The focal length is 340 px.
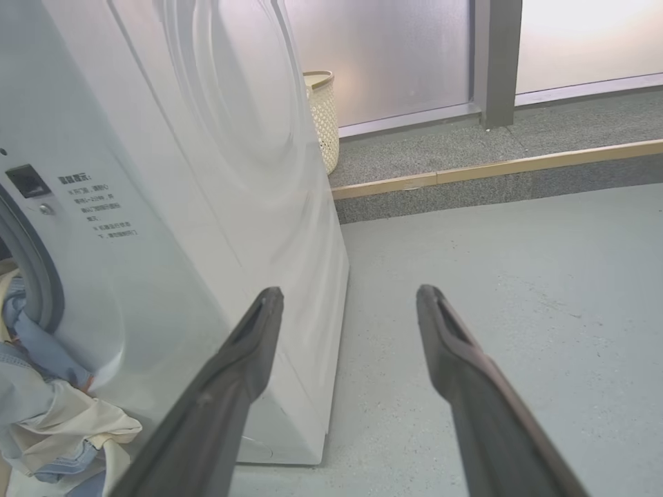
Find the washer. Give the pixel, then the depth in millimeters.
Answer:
(219,173), 296 millimeters

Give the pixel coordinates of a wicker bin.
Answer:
[322,117]

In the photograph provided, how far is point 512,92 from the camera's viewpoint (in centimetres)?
95.2

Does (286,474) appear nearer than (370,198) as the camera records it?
Yes

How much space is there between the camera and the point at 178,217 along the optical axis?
240 millimetres

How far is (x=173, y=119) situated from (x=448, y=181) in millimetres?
797

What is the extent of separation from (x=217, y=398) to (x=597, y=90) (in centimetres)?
134.9

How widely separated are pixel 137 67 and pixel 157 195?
7.9cm

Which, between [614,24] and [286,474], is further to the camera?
[614,24]

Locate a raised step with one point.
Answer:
(530,166)

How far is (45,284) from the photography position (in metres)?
0.311

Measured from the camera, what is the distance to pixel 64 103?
184 mm

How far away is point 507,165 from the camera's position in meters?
0.863

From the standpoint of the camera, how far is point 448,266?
0.783m

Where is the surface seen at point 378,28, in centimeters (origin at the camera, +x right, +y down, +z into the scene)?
(14.2, -66.4, 100.8)

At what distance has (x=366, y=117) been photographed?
1.176 m

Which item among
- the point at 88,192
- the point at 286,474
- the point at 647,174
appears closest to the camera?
the point at 88,192

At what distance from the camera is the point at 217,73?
0.999 ft

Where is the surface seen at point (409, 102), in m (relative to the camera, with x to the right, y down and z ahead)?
(0.260, -0.493, 1.131)

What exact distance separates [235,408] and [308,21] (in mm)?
1185
